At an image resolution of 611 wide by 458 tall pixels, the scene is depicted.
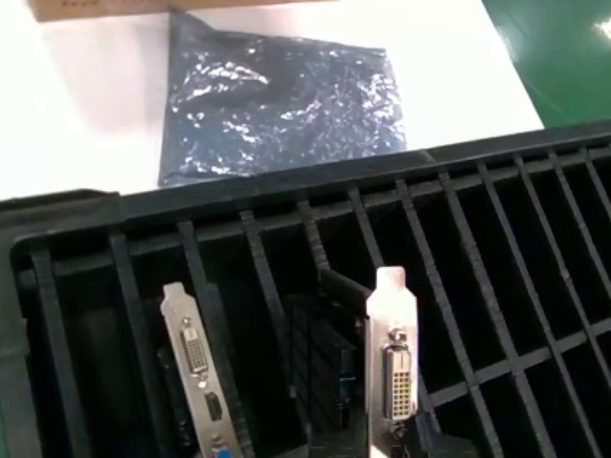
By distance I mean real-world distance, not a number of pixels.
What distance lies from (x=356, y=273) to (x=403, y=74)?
29.1 centimetres

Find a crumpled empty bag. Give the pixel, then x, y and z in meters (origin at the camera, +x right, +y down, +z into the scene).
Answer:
[280,94], at (-0.023, -0.127, 0.531)

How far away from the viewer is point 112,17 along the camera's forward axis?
517mm

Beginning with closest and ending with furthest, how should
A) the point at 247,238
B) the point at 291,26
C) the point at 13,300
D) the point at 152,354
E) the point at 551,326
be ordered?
the point at 13,300 < the point at 152,354 < the point at 247,238 < the point at 551,326 < the point at 291,26

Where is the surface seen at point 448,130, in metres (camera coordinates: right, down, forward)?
(0.156, -0.107, 0.595)

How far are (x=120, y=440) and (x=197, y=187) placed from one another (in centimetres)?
17.8

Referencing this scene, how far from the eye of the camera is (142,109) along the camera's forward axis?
49.9 cm

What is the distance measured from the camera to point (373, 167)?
37.4cm

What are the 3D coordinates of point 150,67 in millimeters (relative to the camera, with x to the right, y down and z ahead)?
(-138, -145, 513)

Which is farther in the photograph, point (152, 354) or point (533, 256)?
point (533, 256)

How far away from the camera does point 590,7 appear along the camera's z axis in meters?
1.851

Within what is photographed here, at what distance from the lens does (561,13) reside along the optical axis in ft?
5.885

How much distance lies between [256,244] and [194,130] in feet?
0.589

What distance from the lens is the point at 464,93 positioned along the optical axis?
0.620 m

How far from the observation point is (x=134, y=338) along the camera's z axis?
1.030ft

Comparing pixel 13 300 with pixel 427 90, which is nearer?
pixel 13 300

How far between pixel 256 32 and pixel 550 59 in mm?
1460

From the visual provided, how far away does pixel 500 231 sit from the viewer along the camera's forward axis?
420 mm
